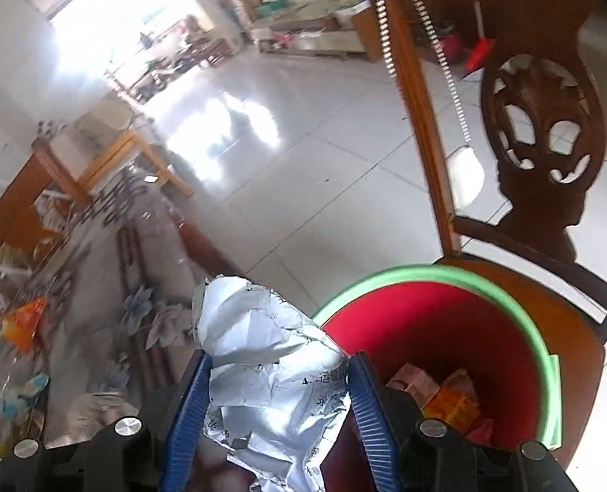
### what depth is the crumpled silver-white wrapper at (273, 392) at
11.1 cm

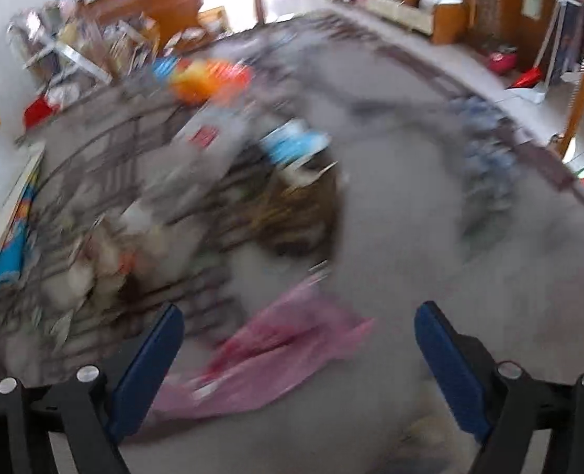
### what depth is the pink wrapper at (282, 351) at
17.7 cm

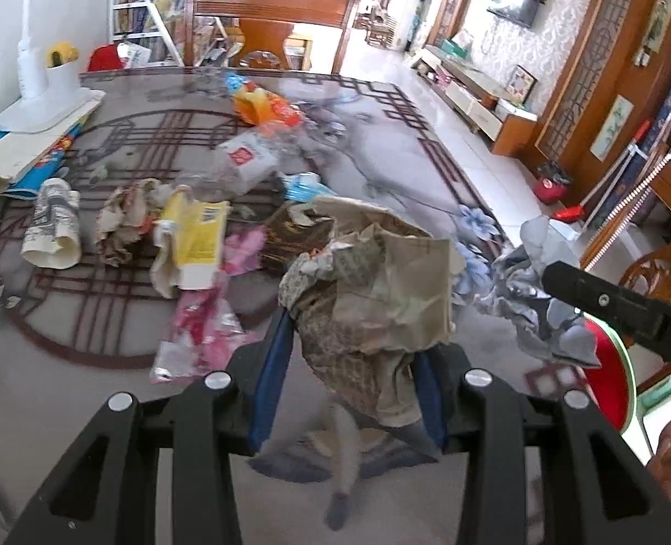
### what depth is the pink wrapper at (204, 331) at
22.3 cm

